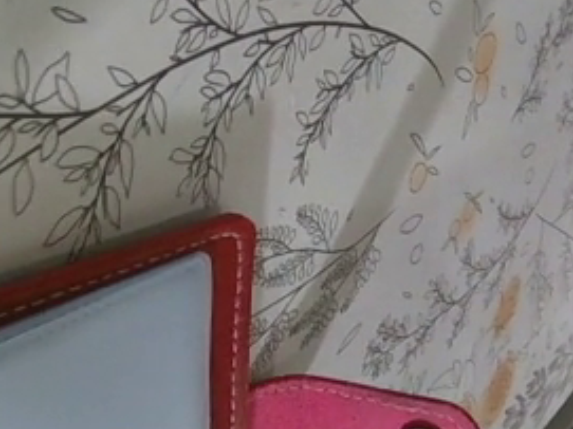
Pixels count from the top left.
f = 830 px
From the lens, point (533, 89) is about 0.261 meters away.
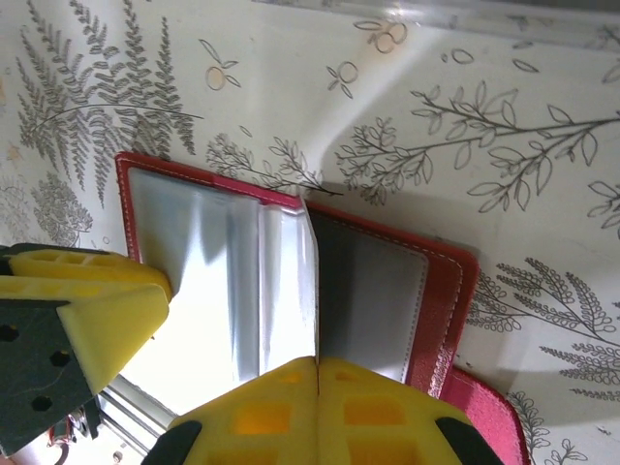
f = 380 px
From the lens, point (168, 113) is about 0.152 meters away.
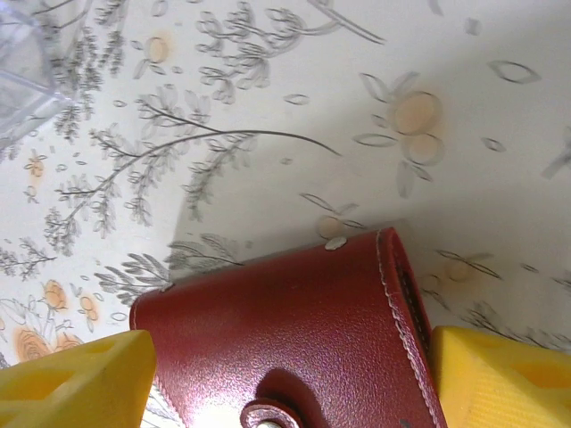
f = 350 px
From the lens, point (442, 340) is about 0.086 meters away.
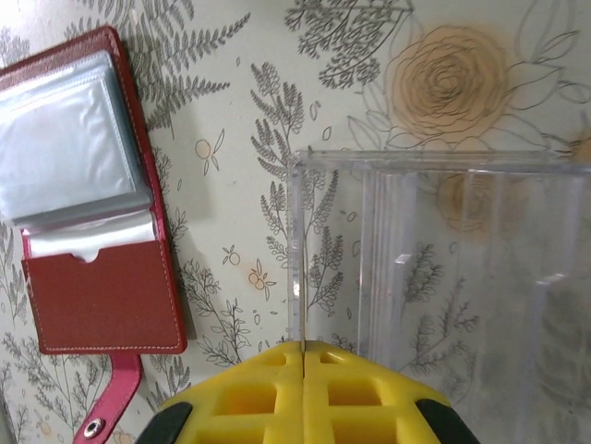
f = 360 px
From the lens, point (465, 322) is about 0.141 meters away.
